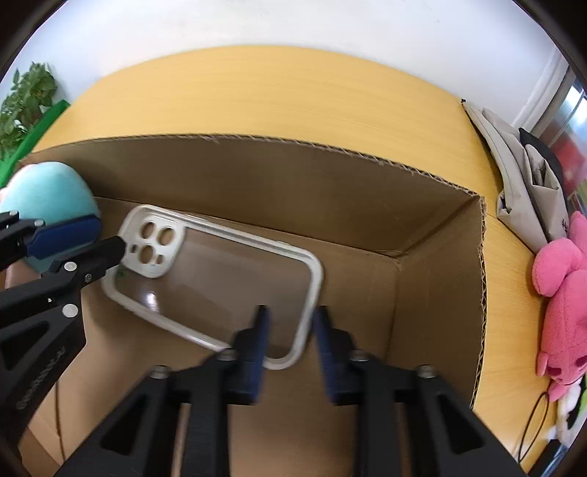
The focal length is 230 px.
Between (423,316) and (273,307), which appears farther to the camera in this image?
(273,307)

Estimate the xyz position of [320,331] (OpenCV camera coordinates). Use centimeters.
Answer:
(1.5, 3.8, 10.5)

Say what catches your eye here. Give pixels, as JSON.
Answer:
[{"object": "grey fabric bag", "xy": [528, 182]}]

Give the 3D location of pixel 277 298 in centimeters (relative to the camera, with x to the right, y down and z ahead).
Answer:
(-0.7, 2.7, 13.4)

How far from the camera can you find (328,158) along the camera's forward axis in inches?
3.32

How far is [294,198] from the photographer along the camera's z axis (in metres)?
0.115

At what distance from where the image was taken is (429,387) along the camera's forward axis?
0.055 metres

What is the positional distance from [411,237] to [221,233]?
12.1 cm

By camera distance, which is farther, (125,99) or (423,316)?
(125,99)

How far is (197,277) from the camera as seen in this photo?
13.6 cm

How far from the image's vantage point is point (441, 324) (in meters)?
0.081

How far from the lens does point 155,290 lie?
0.133m

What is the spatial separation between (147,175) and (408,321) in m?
0.181

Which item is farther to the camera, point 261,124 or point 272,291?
point 261,124

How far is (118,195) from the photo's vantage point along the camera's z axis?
147 mm

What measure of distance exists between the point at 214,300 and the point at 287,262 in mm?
51

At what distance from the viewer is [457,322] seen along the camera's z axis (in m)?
0.071

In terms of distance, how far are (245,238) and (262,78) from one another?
0.280 meters
